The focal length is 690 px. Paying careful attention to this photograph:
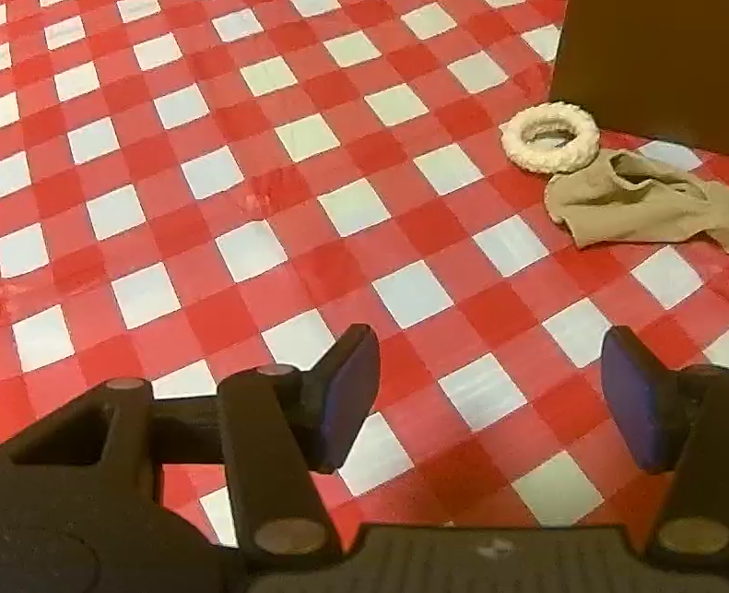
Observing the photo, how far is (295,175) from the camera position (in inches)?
13.52

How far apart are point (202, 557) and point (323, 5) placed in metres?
0.41

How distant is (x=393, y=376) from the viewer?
28.6cm

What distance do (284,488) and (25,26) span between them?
0.45 metres

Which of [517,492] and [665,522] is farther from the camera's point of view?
[517,492]

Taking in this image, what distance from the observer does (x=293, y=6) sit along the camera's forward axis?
1.362 ft

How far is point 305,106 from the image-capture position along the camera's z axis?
36.9cm

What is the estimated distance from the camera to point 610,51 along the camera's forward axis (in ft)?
1.00

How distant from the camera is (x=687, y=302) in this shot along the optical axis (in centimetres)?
29.7

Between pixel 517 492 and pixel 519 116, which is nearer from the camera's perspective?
pixel 517 492

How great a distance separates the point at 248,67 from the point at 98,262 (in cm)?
14.9

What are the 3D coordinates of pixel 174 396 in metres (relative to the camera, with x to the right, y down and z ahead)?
(-0.081, 0.043, 0.282)

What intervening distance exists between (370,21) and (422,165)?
0.404 ft

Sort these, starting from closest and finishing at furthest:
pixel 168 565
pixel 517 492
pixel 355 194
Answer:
pixel 168 565
pixel 517 492
pixel 355 194

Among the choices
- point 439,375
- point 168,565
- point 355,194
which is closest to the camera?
point 168,565

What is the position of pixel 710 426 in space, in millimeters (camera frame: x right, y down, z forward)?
(44, 19, 82)

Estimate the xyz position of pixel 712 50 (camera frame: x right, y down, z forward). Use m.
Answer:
(0.164, -0.114, 0.281)

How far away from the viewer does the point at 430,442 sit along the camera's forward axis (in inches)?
10.67

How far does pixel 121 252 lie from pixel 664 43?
28.1cm

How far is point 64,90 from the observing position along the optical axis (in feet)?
1.24

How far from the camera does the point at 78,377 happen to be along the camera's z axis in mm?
286

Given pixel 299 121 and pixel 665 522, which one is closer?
pixel 665 522

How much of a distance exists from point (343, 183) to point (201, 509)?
0.17 metres
